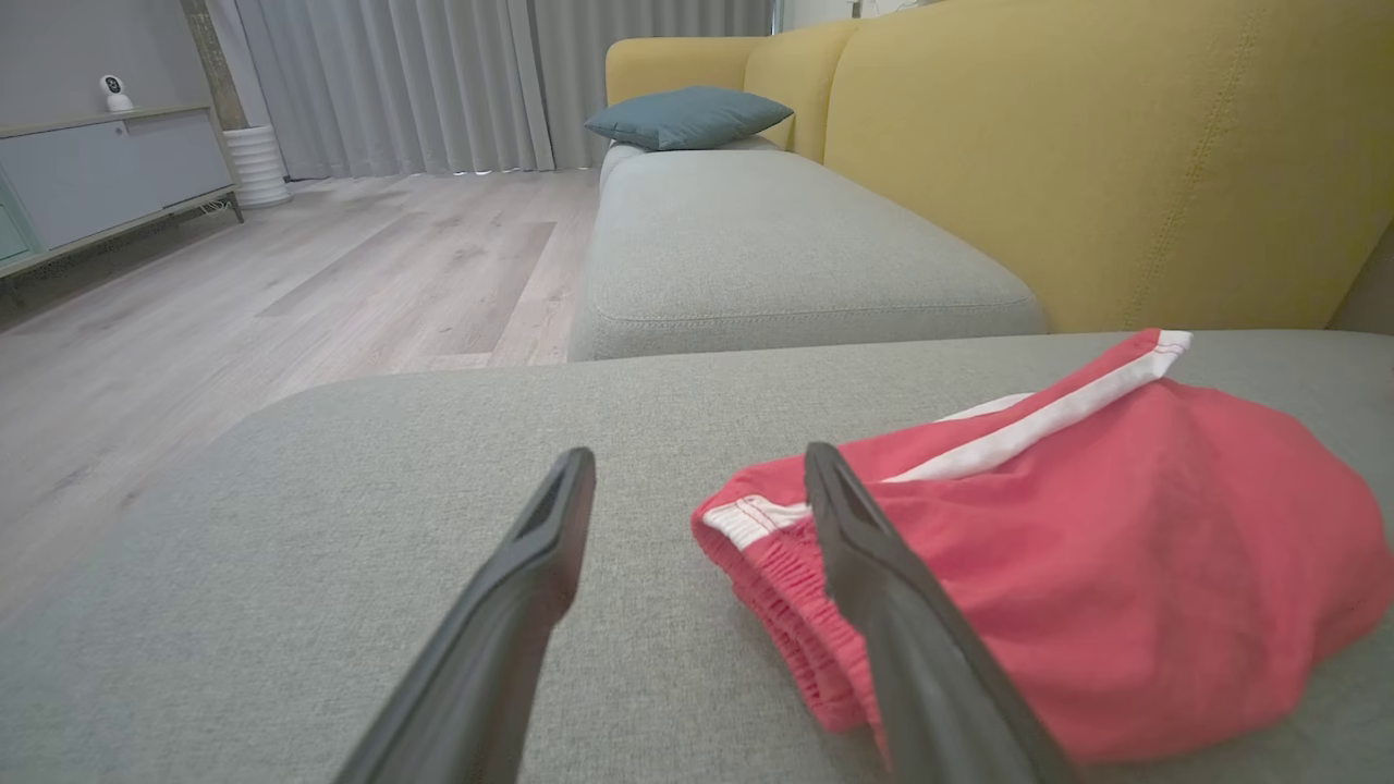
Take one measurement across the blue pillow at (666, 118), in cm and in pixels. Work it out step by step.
Physical size: about 65.5 cm
Edge pixels: (586, 122), (791, 114)
Size in the image = sqrt((791 - 586)^2 + (122 - 114)^2) = 205 px
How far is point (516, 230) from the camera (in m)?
2.161
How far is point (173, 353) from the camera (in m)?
1.256
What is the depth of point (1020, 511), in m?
0.207
